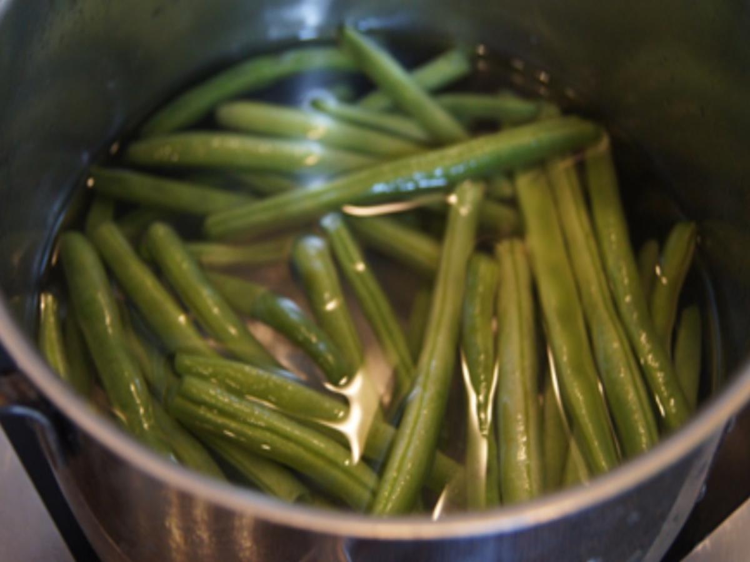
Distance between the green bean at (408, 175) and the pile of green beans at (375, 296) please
3cm.
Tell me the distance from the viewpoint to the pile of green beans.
32cm.
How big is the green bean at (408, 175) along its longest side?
10cm.
